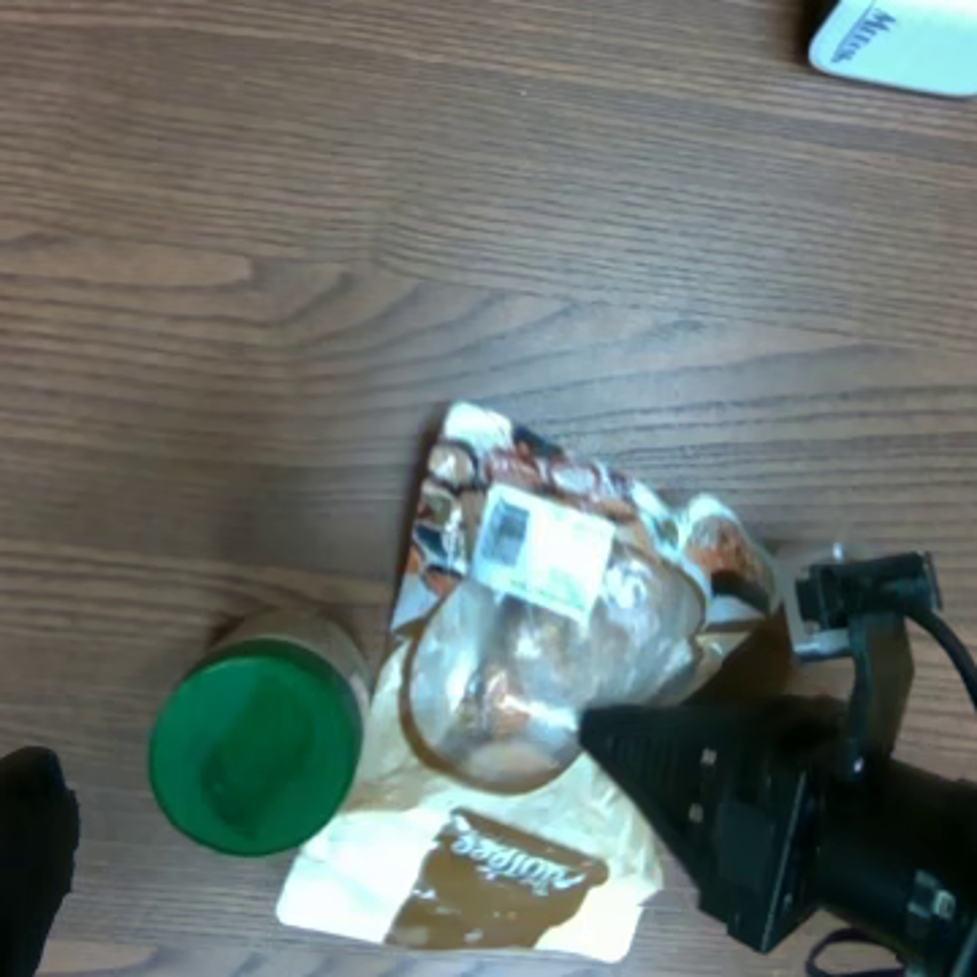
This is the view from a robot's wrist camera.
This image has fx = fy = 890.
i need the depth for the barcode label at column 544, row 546 35.6 centimeters
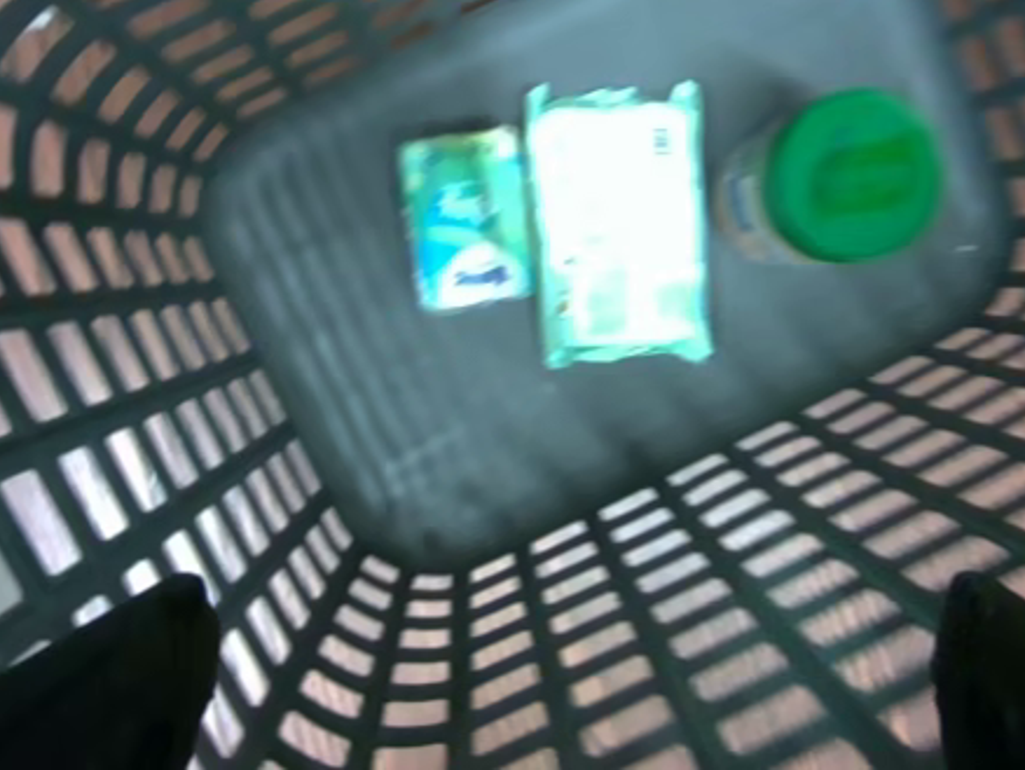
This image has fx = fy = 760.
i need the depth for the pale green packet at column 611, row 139 34.3 centimeters
